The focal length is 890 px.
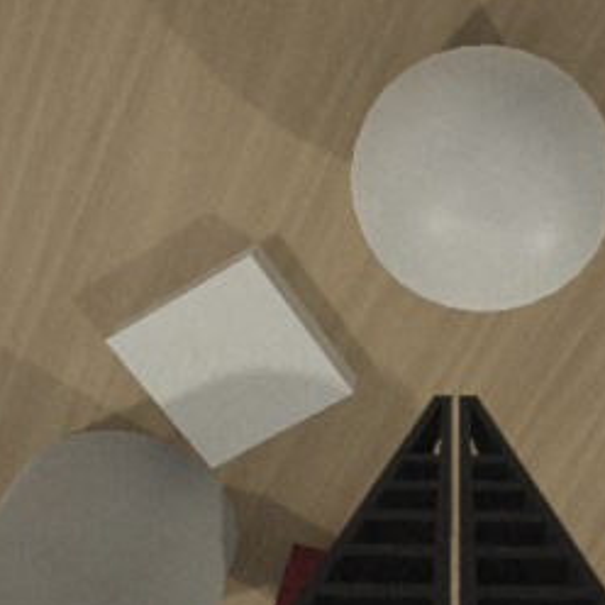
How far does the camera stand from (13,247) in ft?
0.958

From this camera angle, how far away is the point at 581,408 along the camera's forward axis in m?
0.288

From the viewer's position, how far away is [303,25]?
0.246 meters

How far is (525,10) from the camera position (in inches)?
9.20

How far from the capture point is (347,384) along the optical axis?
0.286 meters

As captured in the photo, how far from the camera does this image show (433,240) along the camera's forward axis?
19.9cm
